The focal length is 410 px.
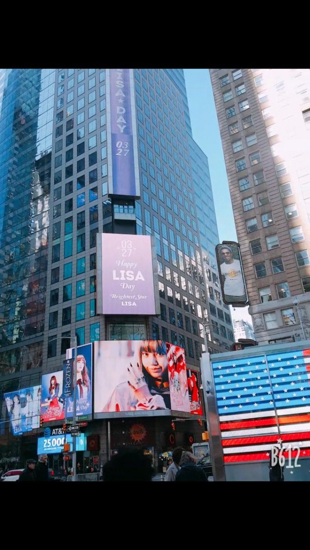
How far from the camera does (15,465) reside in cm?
5062

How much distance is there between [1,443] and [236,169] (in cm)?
4559

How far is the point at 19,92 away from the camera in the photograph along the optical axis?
78812 mm

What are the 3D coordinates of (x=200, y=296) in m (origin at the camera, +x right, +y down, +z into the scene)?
(7.98, 3.78, 72.06)

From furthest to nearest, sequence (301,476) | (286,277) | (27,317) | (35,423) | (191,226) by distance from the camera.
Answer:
(191,226)
(27,317)
(35,423)
(286,277)
(301,476)

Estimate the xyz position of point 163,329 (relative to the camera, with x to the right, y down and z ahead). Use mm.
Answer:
(1078, 7042, 53281)

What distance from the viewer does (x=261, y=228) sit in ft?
141

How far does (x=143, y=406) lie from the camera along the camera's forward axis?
4294 cm

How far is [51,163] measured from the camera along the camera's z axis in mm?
64500

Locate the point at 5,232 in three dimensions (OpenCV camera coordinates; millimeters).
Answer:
(-25153, -7210, 68812)

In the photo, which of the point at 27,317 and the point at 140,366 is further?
the point at 27,317

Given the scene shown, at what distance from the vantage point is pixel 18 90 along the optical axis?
79.2m

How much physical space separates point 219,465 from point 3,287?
62502 millimetres

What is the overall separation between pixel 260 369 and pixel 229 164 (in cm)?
4051

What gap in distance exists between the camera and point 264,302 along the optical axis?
40.1m

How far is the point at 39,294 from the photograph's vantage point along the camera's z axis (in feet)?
190

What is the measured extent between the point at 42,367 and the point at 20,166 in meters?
37.5

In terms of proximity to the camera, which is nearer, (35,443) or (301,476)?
(301,476)

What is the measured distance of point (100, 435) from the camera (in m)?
43.4

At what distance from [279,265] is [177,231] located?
30.2 meters

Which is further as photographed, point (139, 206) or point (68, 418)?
point (139, 206)

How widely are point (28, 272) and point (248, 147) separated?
36.0 meters

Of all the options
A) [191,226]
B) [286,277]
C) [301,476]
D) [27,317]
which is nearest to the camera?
[301,476]
